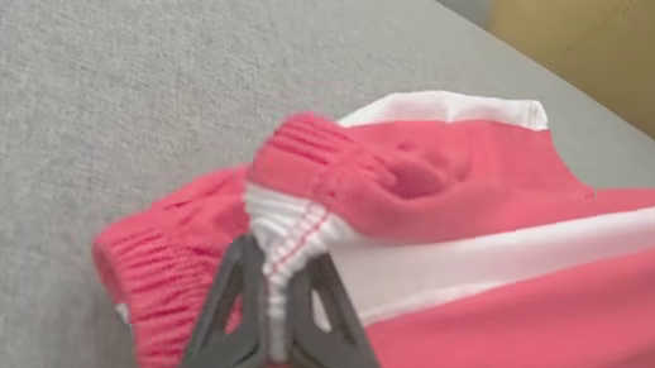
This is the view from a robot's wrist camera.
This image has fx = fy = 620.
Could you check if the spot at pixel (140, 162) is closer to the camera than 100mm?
No

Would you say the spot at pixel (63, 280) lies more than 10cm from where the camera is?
Yes

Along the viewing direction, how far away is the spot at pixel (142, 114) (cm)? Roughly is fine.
The depth is 20cm.

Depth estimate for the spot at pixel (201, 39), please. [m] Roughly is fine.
It's about 0.23m away.

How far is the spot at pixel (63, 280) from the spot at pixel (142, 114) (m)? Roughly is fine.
About 0.06m, straight-line.

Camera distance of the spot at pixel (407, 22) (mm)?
Depth: 374mm.

